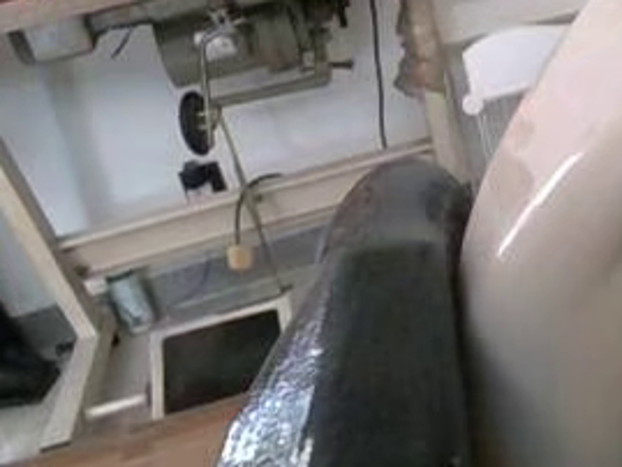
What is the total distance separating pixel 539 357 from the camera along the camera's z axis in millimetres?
67

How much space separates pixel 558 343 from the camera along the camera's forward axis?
66 mm

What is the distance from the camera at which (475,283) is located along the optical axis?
7.0cm

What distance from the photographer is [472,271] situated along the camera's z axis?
0.071 m

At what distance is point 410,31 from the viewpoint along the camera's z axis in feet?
4.820

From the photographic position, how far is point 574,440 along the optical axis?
7.1 centimetres

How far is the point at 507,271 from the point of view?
0.067 meters

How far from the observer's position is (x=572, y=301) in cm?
6.4
